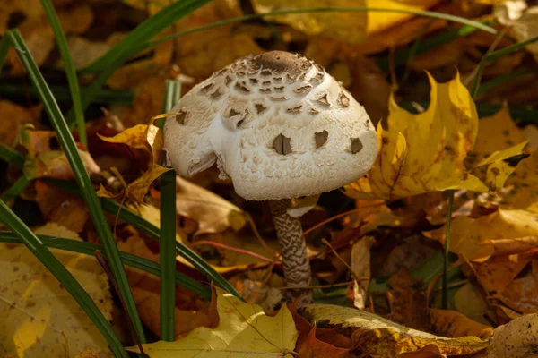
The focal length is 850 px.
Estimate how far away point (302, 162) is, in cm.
36.6
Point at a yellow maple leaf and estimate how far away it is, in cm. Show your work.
Location: (430, 149)
Endpoints: (346, 187), (524, 142)
Size in pixels = √((524 − 346)² + (187 − 142)²) = 184 px
Physical size ≈ 9.1 cm
Distance from the camera = focal length × physical size ÷ size in pixels = 850 × 9.1 ÷ 184 = 42.0 cm
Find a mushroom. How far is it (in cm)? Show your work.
Location: (274, 140)
Endpoints: (212, 76), (325, 191)
Size in pixels = √((325 − 212)² + (191 − 76)²) = 161 px
Physical size ≈ 7.2 cm
Distance from the camera = focal length × physical size ÷ size in pixels = 850 × 7.2 ÷ 161 = 38.0 cm
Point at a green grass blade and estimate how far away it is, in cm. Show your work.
Location: (318, 11)
Endpoints: (92, 64), (494, 29)
Size in pixels = √((494 − 92)² + (64 − 29)²) = 404 px
Physical size ≈ 22.5 cm
Distance from the camera = focal length × physical size ÷ size in pixels = 850 × 22.5 ÷ 404 = 47.3 cm
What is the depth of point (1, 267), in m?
0.42
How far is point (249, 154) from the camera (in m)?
0.37
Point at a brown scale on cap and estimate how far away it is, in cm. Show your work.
Location: (282, 62)
Endpoints: (252, 59), (311, 63)
Size in pixels = √((311 − 252)² + (63 − 59)²) = 59 px
Physical size ≈ 2.7 cm
Distance from the camera = focal length × physical size ÷ size in pixels = 850 × 2.7 ÷ 59 = 38.9 cm
